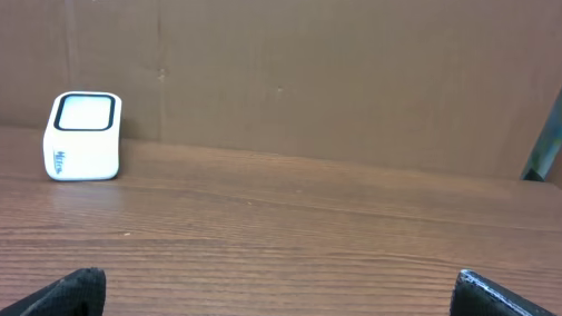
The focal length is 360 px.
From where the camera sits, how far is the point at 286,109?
2.070ft

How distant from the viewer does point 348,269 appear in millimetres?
392

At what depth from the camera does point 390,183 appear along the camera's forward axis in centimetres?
60.5

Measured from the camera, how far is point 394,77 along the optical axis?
0.614 metres

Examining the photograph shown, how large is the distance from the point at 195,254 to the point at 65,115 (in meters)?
0.286

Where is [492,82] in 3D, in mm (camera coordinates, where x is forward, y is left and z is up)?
(622, -363, 129)

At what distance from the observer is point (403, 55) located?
0.600 m

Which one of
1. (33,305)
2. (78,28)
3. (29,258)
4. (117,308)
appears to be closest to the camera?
(33,305)

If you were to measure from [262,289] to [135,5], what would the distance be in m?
0.470

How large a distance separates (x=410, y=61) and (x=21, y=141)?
0.648 metres

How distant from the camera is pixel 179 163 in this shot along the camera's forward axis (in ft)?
1.872

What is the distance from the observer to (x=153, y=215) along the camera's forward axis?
437mm

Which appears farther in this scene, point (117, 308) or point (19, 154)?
point (19, 154)

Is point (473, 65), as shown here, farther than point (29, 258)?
Yes

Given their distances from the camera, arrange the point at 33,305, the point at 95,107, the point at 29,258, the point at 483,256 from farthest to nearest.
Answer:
the point at 95,107 > the point at 483,256 > the point at 29,258 > the point at 33,305

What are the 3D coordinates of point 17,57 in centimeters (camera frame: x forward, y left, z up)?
(58.2, 43.4, 16.6)

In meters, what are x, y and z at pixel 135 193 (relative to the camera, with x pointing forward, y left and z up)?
(0.476, 0.194, -0.047)

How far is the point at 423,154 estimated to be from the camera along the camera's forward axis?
0.672 meters

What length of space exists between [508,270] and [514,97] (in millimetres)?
347

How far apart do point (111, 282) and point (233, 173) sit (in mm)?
263

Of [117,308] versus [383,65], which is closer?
[117,308]

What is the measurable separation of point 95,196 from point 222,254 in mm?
194

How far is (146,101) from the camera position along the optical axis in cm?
61.8
